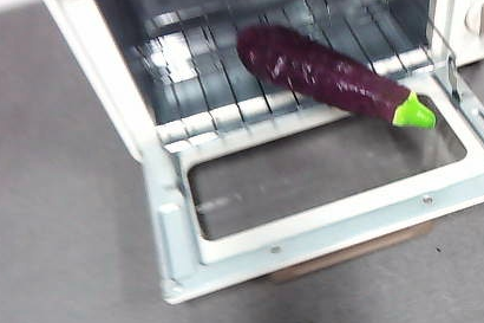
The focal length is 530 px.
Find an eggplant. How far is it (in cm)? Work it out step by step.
Position in the image: (276, 53)
Edge pixels: (237, 39), (434, 114)
Apparent span = sqrt((434 - 237)^2 + (114 - 39)^2) = 211 px
Actual span: about 16.7 cm
Distance = focal length * actual span / apparent span = 530 * 16.7 / 211 = 41.9 cm
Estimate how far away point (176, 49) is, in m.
0.538
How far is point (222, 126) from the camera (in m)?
0.479
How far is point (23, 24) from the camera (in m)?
0.662
